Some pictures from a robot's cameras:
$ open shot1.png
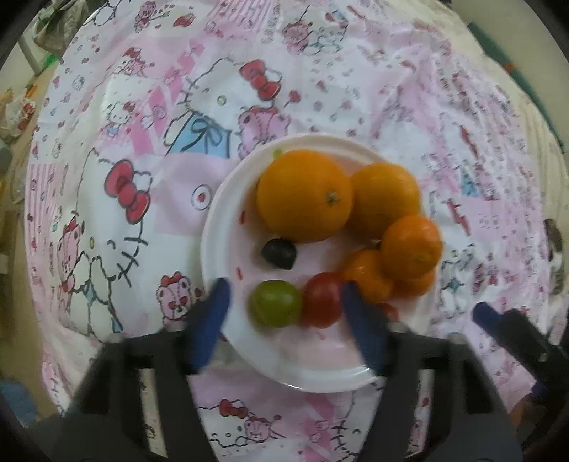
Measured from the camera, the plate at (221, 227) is 13 cm away.
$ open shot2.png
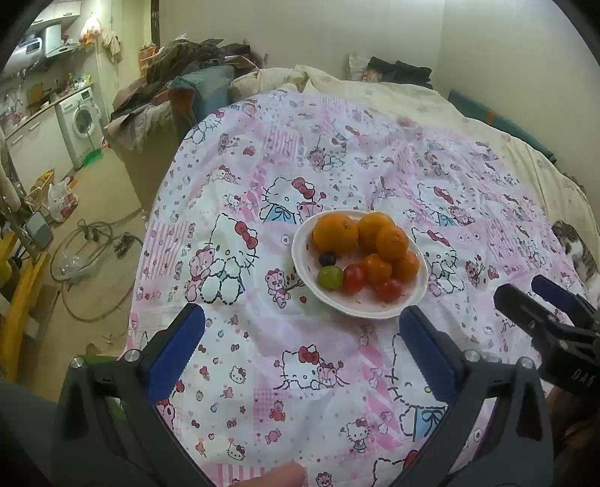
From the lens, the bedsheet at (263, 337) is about 23 cm away.
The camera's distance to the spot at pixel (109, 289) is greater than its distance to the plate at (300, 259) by 44 cm.
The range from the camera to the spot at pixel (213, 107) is 46 cm.
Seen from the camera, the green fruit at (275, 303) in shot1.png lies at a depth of 13 cm.
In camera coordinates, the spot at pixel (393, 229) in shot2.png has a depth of 28 cm.
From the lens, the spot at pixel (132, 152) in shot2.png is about 60 cm away.
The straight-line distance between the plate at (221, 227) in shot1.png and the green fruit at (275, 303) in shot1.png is 6 cm.
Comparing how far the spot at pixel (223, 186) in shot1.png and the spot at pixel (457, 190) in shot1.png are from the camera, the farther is the spot at pixel (457, 190) in shot1.png.
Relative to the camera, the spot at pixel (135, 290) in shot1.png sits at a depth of 12 cm.
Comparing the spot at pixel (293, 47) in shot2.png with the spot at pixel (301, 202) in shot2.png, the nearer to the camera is the spot at pixel (301, 202) in shot2.png.
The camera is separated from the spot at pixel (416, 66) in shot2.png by 118 cm.
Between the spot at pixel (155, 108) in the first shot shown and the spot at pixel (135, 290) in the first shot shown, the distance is 15 cm.
